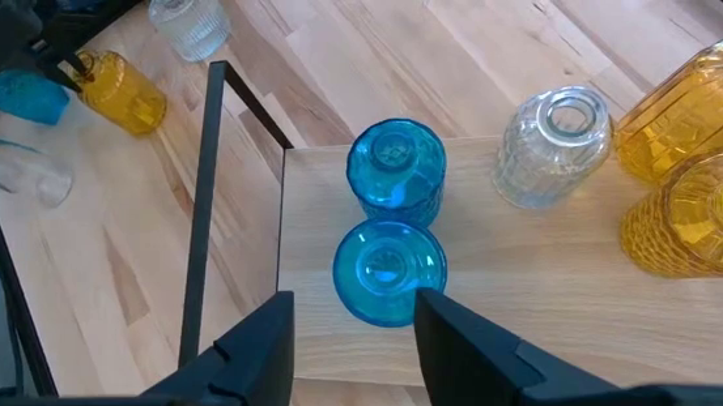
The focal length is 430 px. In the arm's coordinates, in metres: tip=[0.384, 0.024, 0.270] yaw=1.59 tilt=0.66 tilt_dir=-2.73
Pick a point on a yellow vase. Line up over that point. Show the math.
Yellow vase: at (671, 129)
Where the gripper would land: (420, 332)
Offset right in the image ≈ 0.164 m
Offset up in the image ≈ 0.120 m
Image right, in the arm's axes = (cos(yaw), sin(yaw)) = (cos(1.59), sin(1.59)) = (-0.019, 1.000)
Image up, in the arm's axes = (-sin(yaw), cos(yaw)) = (-1.000, -0.019)
Move = offset right × image right + offset up × image up = 0.164 × (-0.019, 1.000) + 0.120 × (-1.000, -0.019) = (-0.123, 0.162) m
Target = tip + move = (0.384, 0.024) + (-0.123, 0.162) = (0.261, 0.186) m
Length of the move = √((-0.123)² + 0.162²) = 0.203 m
Lined up to begin with (within 0.02 m)? 0.203 ≥ 0.02, so no
